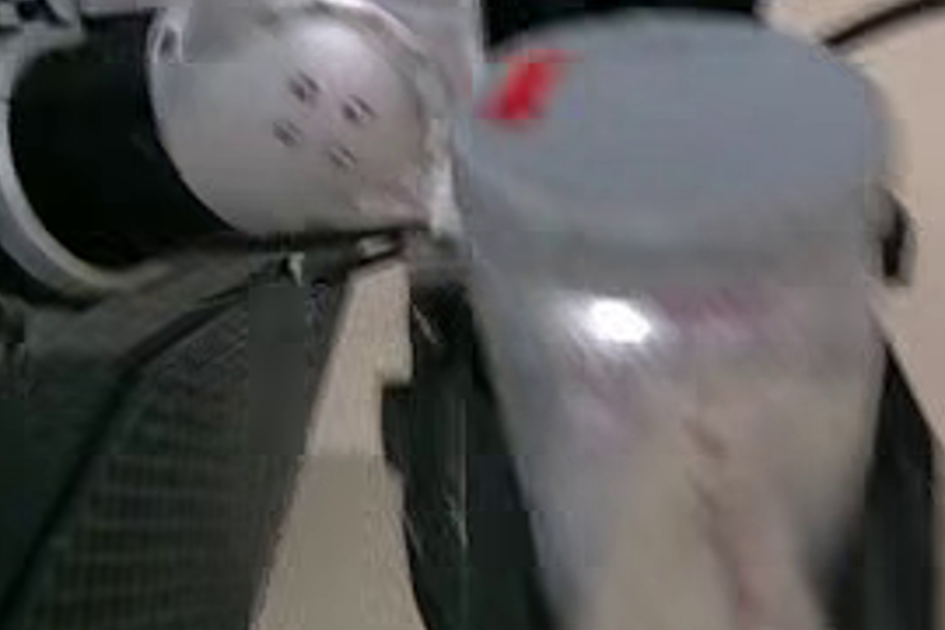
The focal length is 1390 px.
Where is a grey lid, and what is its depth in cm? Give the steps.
Pixel: (677, 131)
Endpoints: (456, 131), (887, 131)
Size in pixels = 887 − 456 = 431 px
Actual size ≈ 4.8 cm
Distance from the camera = focal length × actual size ÷ size in pixels = 1390 × 4.8 ÷ 431 = 15.5 cm
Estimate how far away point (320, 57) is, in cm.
28.3
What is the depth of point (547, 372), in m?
0.153
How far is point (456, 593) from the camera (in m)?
0.167
